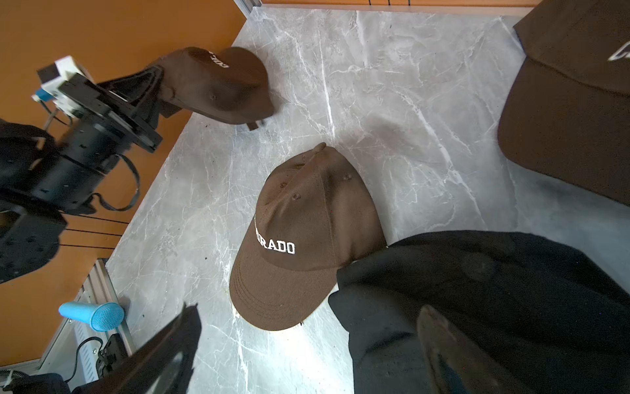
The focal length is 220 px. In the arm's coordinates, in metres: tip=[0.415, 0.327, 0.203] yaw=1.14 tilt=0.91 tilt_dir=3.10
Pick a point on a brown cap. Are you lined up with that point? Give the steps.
Brown cap: at (313, 229)
Where the gripper would land, going straight down: (382, 295)
Gap right in the picture ≈ -0.060 m
Gap up in the picture ≈ 0.067 m
Picture right, in the arm's axes = (cos(yaw), sin(yaw)) = (cos(1.14), sin(1.14)) = (0.418, 0.909)
Picture up, in the arm's axes = (-sin(yaw), cos(yaw)) = (-0.909, 0.418)
Move = gap right × picture right + gap up × picture up = -0.060 × (0.418, 0.909) + 0.067 × (-0.909, 0.418) = (-0.086, -0.027) m
New position = tip + move = (0.415, 0.327) + (-0.086, -0.027) = (0.329, 0.300) m
Length of the move = √((-0.086)² + (-0.027)²) = 0.090 m
Lined up (within 0.02 m)? 0.090 ≥ 0.02, so no
